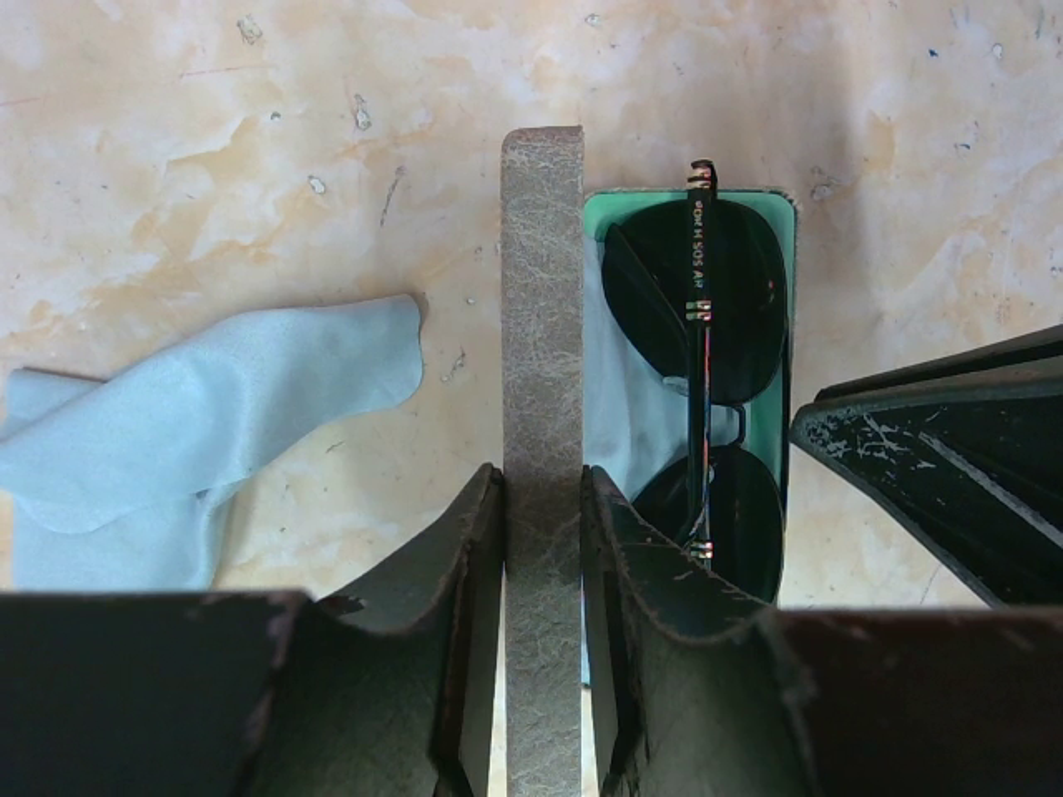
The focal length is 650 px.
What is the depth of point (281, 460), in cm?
20.2
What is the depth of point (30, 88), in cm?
18.0
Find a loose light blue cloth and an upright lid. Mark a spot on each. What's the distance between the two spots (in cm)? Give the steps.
Loose light blue cloth: at (200, 432), depth ≈ 18.1 cm
Upright lid: at (543, 299), depth ≈ 13.0 cm
Offset in the image plane ≈ 10.1 cm
Depth offset = 18.1 - 13.0 = 5.1 cm
Straight-line distance = √(offset in the image plane² + depth offset²) = √(10.1² + 5.1²) = 11.3 cm
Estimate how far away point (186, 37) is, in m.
0.185
